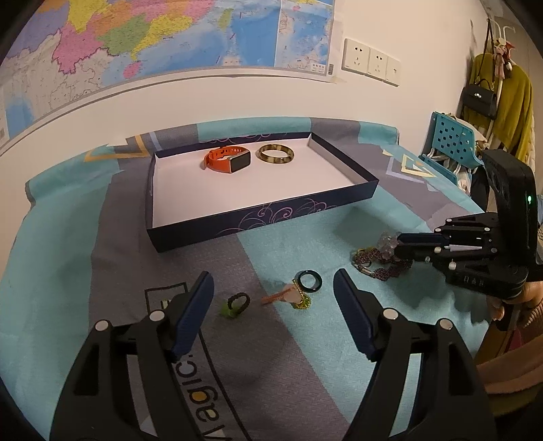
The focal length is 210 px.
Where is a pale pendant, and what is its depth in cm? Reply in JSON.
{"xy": [295, 299], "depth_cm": 15.7}
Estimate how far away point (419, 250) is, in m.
0.156
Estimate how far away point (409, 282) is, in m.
0.180
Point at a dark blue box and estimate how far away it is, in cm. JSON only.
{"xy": [264, 217], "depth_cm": 21.8}
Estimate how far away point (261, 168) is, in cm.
31.6
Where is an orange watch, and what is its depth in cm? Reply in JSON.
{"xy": [230, 158], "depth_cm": 28.3}
